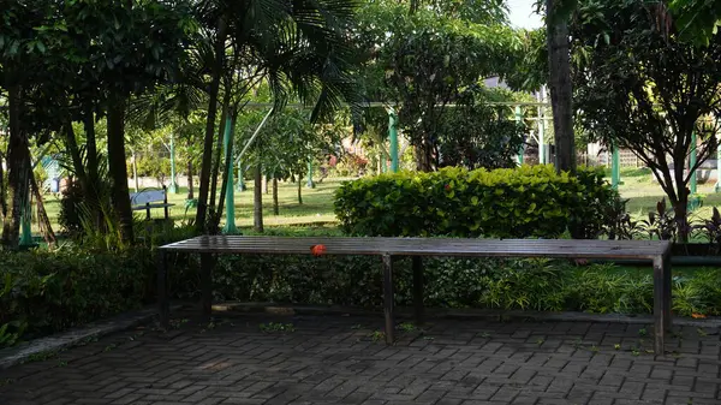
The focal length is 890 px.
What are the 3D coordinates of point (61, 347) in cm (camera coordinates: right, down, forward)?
(-210, 102, 627)

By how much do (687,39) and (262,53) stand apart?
18.6ft

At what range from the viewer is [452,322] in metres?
6.93

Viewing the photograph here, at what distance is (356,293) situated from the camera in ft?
24.6

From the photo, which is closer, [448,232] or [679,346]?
[679,346]

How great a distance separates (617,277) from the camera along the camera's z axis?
25.0ft

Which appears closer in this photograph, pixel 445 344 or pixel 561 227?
pixel 445 344

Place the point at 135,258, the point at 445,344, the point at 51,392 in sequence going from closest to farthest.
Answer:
1. the point at 51,392
2. the point at 445,344
3. the point at 135,258

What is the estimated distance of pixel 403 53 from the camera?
38.4 ft

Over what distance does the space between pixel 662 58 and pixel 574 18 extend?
104 centimetres

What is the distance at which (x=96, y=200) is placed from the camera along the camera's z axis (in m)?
8.13

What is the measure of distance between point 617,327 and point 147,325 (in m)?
3.67

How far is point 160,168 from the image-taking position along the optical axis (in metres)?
36.6

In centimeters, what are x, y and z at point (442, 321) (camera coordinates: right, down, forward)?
(64, 93, 697)

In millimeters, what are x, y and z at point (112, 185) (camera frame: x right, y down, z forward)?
(-2266, -154, 8141)

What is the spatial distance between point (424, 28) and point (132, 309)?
6.84 meters

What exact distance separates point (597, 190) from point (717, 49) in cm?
203

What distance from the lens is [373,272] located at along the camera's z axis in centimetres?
739

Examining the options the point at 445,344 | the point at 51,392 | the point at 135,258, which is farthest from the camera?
the point at 135,258

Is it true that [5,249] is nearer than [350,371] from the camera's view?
No

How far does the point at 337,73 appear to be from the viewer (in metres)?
8.55

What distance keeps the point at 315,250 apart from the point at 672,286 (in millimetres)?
2969

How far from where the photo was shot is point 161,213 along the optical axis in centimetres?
2316
